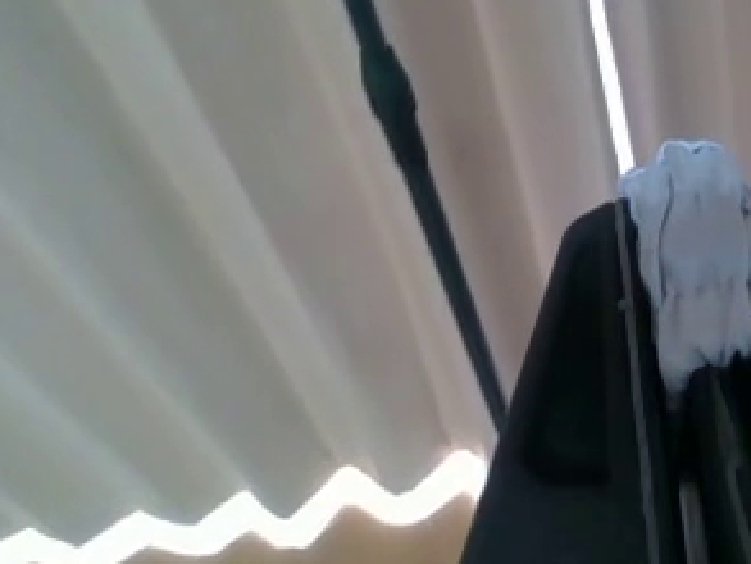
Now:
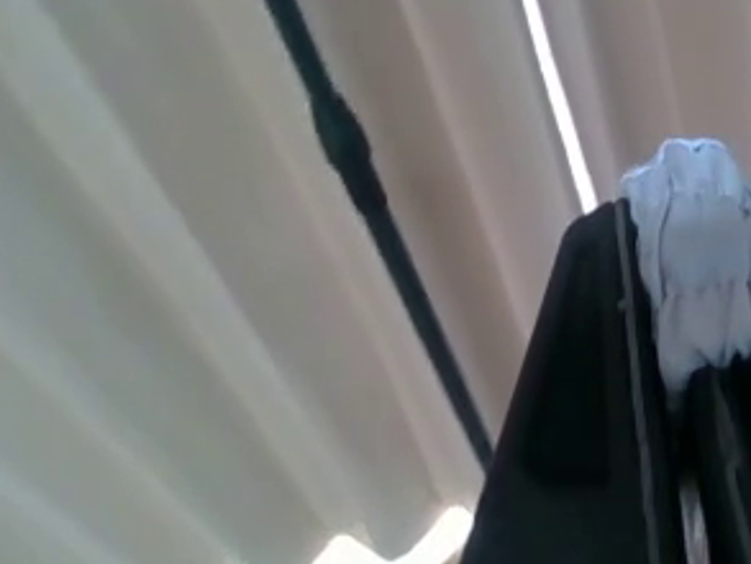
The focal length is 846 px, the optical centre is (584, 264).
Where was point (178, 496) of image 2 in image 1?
[195, 420]
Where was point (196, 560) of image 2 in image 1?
[204, 479]
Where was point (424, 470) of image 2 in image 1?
[434, 411]
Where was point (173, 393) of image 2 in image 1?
[197, 321]
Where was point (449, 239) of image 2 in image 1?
[485, 196]
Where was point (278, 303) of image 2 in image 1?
[308, 243]
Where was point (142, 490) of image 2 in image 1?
[160, 412]
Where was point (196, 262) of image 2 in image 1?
[231, 195]
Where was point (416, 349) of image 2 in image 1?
[441, 302]
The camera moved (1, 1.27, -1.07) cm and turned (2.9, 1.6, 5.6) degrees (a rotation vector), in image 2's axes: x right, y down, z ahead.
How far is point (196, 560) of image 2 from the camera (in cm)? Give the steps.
Match in image 1: (204, 479)
Lens distortion: small
Without the rotation = (204, 479) rotated by (-2.9, -1.6, -5.6) degrees = (195, 567)
Disparity in y = 567 − 560 = 7 px, too small to triangulate
Estimated depth ≈ 126.7 cm
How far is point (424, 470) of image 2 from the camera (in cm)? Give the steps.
Match in image 1: (434, 411)
Lens distortion: small
Without the rotation = (434, 411) rotated by (-2.9, -1.6, -5.6) degrees = (425, 472)
Disparity in y = 472 − 470 = 2 px, too small to triangulate
Estimated depth ≈ 124.4 cm
